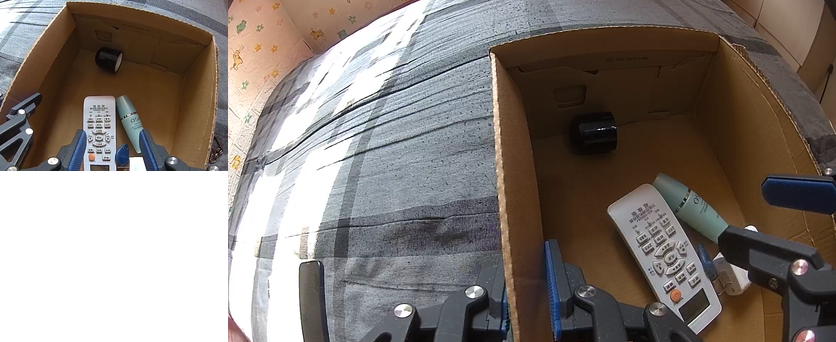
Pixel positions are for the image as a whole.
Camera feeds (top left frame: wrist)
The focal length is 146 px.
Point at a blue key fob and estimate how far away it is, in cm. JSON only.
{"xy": [121, 152], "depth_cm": 19.3}
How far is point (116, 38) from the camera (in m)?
0.221
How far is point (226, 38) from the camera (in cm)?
28.0
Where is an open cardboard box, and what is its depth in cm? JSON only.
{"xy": [214, 97], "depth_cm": 12.1}
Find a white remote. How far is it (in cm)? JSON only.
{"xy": [99, 120], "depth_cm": 20.2}
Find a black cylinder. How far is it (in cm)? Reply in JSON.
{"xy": [108, 59], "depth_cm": 22.9}
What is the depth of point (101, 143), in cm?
19.4
